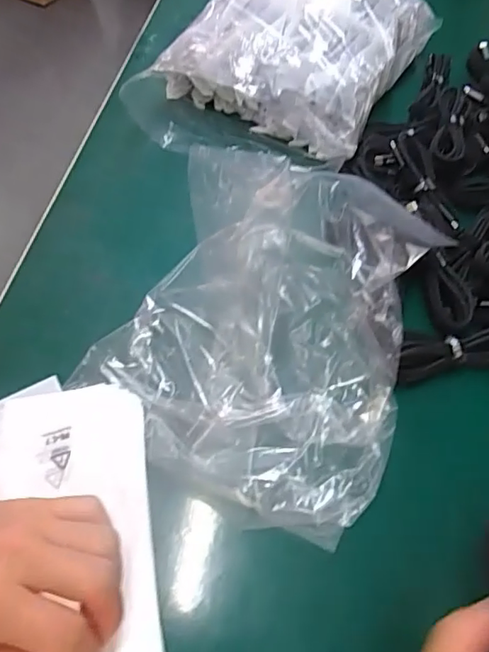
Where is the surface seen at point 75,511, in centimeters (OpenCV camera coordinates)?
(-8.8, 9.7, 30.8)

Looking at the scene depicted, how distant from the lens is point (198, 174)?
0.349 meters

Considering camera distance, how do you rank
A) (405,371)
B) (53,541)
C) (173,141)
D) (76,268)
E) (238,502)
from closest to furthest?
1. (53,541)
2. (238,502)
3. (405,371)
4. (76,268)
5. (173,141)

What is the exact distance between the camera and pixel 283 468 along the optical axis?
1.116 feet

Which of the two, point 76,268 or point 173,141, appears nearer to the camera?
point 76,268

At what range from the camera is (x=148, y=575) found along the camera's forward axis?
334 mm

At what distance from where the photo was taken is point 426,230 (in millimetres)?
357

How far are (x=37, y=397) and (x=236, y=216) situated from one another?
180 millimetres

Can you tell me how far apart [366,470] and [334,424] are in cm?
3.6

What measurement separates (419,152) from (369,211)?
0.139 metres

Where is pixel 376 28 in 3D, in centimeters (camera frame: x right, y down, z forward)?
(12.7, -28.7, 47.5)

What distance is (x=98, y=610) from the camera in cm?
28.2

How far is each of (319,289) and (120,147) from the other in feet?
0.756

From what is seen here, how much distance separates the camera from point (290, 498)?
336 mm

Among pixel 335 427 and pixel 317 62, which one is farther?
pixel 317 62

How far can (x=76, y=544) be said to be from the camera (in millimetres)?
289

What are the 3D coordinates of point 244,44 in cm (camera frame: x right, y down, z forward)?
(0.0, -24.8, 44.7)

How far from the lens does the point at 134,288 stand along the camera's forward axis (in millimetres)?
431

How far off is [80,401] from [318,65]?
0.337 meters

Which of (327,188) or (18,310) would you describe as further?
(18,310)

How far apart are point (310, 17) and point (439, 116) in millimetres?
155

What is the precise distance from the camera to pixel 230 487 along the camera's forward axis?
346 mm

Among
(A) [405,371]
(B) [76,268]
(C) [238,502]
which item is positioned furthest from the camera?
(B) [76,268]
